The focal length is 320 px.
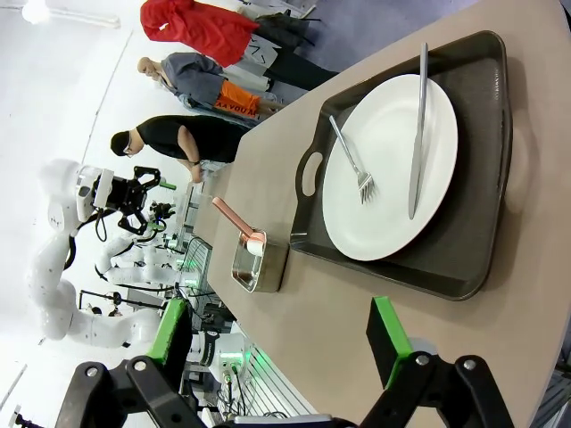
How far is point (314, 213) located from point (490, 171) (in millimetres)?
340

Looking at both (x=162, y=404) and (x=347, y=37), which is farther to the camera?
(x=347, y=37)

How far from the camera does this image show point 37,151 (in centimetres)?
360.0

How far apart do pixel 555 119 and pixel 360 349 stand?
1.150ft

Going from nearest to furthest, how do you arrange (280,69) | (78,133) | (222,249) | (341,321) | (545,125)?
(545,125) < (341,321) < (222,249) < (280,69) < (78,133)

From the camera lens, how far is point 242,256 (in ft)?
2.54

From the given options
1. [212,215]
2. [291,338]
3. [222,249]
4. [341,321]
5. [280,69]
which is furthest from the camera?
[212,215]

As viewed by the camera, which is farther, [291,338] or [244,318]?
[244,318]

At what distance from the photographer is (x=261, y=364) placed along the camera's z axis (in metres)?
0.96

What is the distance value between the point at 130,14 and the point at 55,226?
473.7 cm

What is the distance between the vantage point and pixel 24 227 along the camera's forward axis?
357.4 cm

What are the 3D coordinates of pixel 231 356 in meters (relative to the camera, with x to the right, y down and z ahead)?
(-0.189, 0.470, 1.036)

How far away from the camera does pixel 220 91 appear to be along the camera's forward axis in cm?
305.0

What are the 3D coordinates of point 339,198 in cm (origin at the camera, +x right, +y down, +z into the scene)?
(8.2, -3.3, 49.5)

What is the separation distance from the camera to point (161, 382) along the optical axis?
85mm

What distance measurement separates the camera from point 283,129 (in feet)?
2.76

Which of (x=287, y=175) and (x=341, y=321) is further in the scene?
(x=287, y=175)

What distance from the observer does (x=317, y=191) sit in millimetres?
586

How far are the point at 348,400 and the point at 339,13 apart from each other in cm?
317.7

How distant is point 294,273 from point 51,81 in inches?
197.54

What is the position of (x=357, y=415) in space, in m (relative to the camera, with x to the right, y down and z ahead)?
(0.091, 0.252, 0.355)

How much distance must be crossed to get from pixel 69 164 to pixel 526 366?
826 millimetres

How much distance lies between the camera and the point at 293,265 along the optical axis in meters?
0.61
